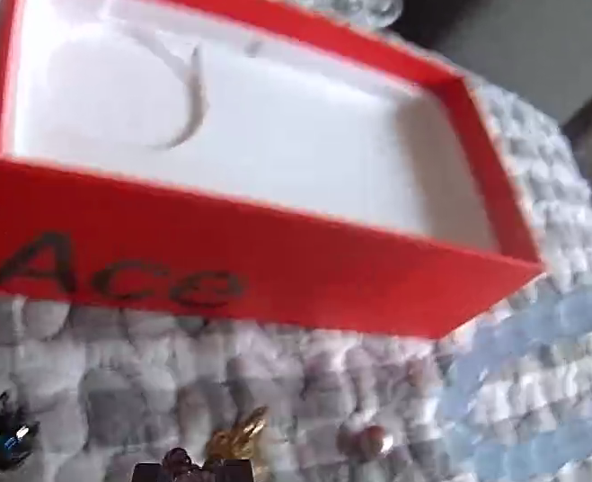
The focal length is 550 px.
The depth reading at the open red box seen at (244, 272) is seven inches.
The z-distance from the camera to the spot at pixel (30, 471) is six inches.
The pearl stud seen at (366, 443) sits eight inches from the camera.
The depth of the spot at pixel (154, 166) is seven inches.
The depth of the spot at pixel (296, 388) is eight inches.
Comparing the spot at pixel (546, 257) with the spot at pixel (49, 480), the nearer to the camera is the spot at pixel (49, 480).
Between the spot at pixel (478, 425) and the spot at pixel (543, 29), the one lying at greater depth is the spot at pixel (543, 29).
